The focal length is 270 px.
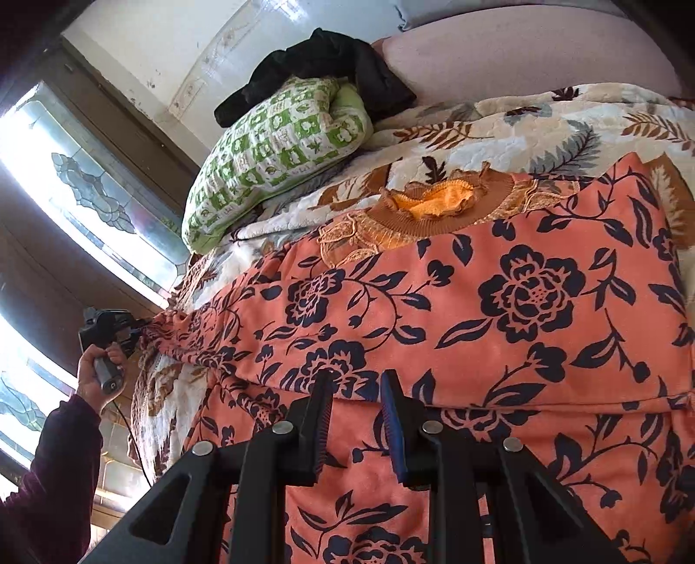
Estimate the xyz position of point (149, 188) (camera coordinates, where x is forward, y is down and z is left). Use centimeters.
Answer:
(76.1, -47.1, 81.2)

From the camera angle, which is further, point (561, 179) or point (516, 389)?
point (561, 179)

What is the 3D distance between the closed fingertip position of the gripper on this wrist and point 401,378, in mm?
43

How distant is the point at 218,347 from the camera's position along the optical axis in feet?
0.927

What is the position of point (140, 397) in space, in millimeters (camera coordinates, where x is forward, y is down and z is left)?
(417, 199, 458)

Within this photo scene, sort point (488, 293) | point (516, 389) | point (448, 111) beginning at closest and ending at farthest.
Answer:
point (516, 389) → point (488, 293) → point (448, 111)

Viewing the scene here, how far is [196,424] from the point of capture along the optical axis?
23.8 centimetres

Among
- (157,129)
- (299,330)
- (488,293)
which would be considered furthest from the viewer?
(157,129)

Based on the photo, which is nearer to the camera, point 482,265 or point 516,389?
point 516,389

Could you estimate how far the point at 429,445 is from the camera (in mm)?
68

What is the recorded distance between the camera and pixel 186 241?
1.768 ft

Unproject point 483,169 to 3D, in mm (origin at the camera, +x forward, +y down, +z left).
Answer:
(222, -139, -133)

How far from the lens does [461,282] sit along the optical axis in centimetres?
17.6

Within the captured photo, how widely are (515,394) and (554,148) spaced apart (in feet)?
0.914

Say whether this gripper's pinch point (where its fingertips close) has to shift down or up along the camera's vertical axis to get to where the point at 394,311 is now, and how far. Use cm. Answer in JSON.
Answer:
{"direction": "up", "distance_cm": 3.2}

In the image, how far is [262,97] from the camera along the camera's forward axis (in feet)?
1.287

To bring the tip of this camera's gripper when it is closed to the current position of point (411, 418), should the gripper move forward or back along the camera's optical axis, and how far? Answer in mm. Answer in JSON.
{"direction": "back", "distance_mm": 49}

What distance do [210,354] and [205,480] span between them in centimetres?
26.3

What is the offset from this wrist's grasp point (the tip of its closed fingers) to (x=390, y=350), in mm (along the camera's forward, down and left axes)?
(51, -6, -25)

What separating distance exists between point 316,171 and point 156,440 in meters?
0.533

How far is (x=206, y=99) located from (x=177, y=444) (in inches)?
44.02

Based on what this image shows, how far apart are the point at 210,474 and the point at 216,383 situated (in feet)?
0.810

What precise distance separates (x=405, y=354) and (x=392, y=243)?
0.388ft

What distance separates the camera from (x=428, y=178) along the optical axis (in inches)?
11.19

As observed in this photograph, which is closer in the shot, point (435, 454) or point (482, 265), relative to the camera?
point (435, 454)

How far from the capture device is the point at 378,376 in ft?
0.546

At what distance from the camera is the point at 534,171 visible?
0.663 feet
